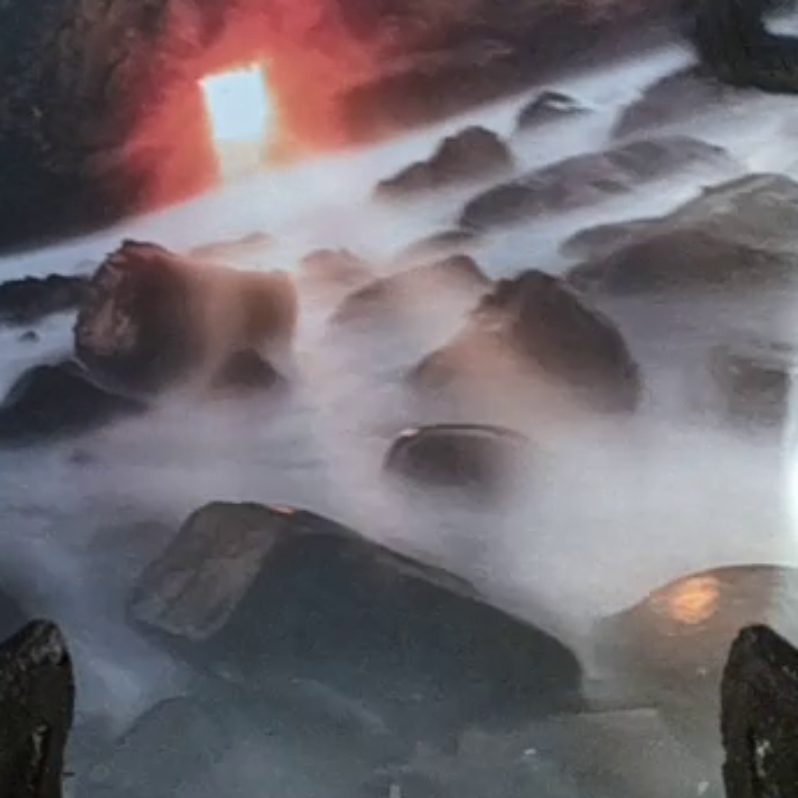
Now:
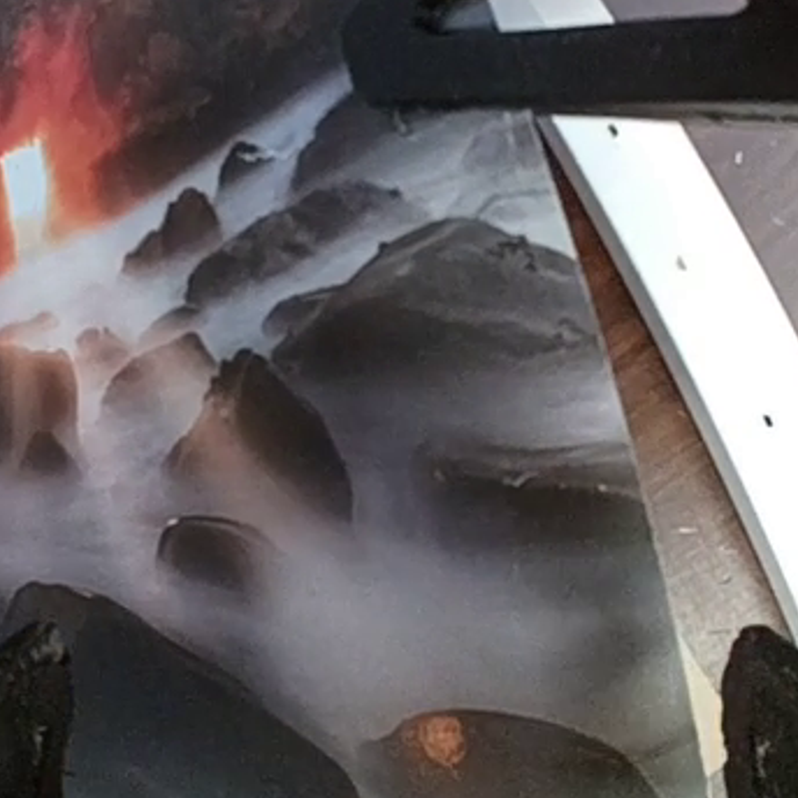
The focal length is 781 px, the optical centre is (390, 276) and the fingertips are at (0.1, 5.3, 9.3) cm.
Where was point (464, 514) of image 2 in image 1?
[755, 398]
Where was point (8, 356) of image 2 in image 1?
[204, 275]
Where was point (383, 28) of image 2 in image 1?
[740, 27]
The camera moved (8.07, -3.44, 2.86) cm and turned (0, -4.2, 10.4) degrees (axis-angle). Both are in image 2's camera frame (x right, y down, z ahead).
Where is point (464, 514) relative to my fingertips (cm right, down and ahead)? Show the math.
In image 1: (755, 398)
Lens distortion: too large to triangulate
Depth ≈ 11.6 cm
Right of the camera ≈ 1.1 cm
Down from the camera ≈ 3.7 cm
Offset = (right, down, depth) - fingertips = (1.1, 3.7, 11.6) - (0.1, 5.3, 9.3) = (1.0, -1.6, 2.3) cm
Is that point where the fingertips would close? no
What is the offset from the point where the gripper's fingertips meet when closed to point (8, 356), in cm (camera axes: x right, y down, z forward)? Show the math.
In image 1: (204, 275)
Lens distortion: too large to triangulate
Depth ≈ 22.0 cm
Right of the camera ≈ -11.8 cm
Down from the camera ≈ 2.5 cm
Offset = (right, down, depth) - fingertips = (-11.8, 2.5, 22.0) - (0.1, 5.3, 9.3) = (-11.9, -2.8, 12.7) cm
Is that point where the fingertips would close? no
